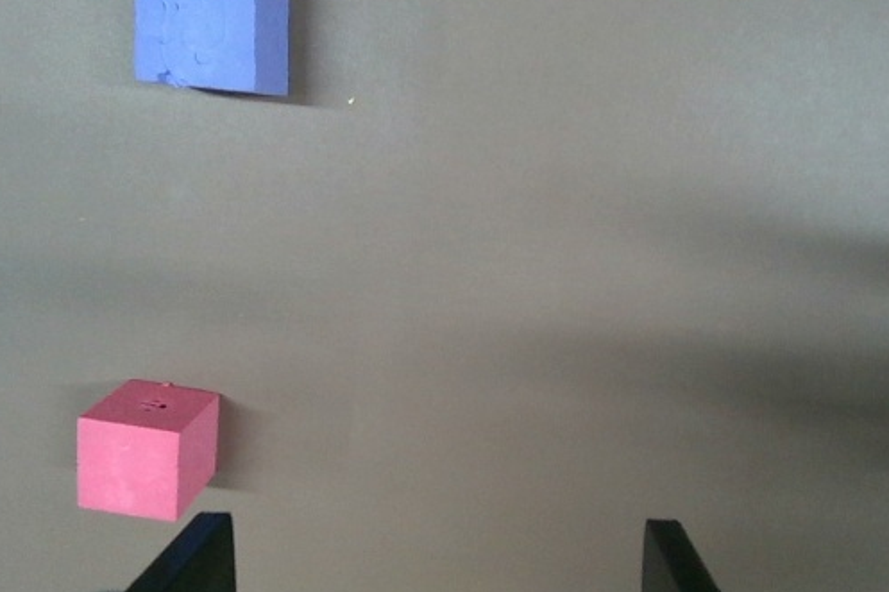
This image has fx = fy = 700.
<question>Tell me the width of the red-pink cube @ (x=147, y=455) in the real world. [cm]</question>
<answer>8.5</answer>
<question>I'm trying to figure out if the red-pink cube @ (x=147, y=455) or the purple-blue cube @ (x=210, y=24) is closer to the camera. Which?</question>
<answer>purple-blue cube</answer>
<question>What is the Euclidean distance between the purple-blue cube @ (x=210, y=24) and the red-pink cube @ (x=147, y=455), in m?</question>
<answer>0.243</answer>
